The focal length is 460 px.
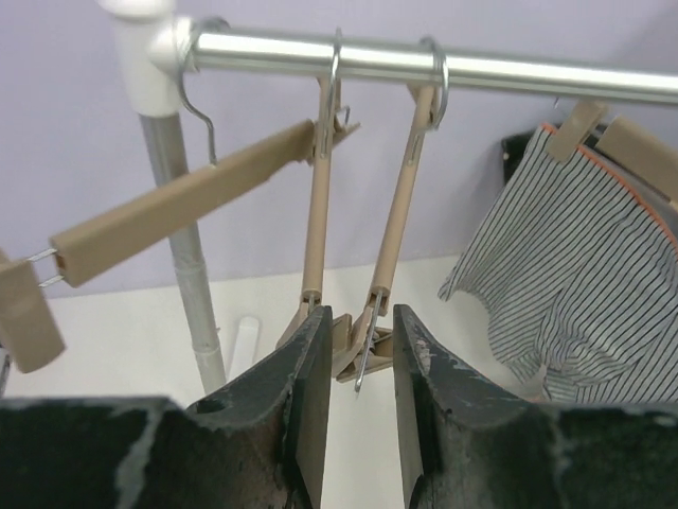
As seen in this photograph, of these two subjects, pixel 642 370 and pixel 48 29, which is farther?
pixel 48 29

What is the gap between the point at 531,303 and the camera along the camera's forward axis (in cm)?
49.0

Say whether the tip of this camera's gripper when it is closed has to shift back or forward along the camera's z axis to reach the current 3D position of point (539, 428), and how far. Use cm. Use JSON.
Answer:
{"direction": "back", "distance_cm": 11.6}

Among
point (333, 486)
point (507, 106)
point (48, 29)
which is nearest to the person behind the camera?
point (48, 29)

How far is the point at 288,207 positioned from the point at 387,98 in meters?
0.22

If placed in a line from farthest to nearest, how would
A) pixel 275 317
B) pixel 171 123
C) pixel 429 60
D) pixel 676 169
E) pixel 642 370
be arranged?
pixel 275 317 > pixel 642 370 > pixel 676 169 > pixel 171 123 > pixel 429 60

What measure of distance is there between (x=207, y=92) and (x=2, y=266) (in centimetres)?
39.8

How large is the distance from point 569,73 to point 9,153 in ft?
1.96

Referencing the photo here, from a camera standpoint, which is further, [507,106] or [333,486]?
[507,106]

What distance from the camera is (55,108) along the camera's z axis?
52.3cm

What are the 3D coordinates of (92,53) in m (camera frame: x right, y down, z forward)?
(-0.254, -0.208, 0.488)

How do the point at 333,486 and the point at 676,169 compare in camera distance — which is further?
the point at 333,486

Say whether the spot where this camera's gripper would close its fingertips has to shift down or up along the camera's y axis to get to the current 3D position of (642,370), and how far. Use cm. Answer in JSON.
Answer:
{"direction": "down", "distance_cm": 8.6}

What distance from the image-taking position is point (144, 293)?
0.76 meters

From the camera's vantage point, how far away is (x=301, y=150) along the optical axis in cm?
33.8

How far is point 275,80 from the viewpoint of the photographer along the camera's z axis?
0.55 m

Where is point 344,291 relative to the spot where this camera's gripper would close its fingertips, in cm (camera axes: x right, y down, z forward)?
(0.4, 4.5, 65.5)

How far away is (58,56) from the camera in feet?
1.59

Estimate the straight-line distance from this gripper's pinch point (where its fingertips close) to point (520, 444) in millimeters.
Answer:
116

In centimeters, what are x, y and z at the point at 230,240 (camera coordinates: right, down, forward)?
(-16.7, -2.2, 72.3)

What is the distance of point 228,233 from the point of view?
71.2 centimetres

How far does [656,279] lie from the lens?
1.195 ft

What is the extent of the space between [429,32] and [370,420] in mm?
521

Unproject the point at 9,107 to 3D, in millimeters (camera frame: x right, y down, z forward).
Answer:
(-354, -158, 513)

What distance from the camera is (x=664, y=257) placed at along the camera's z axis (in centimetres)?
35.5

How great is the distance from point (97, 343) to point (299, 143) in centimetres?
53.3

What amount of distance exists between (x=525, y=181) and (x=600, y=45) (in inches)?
12.47
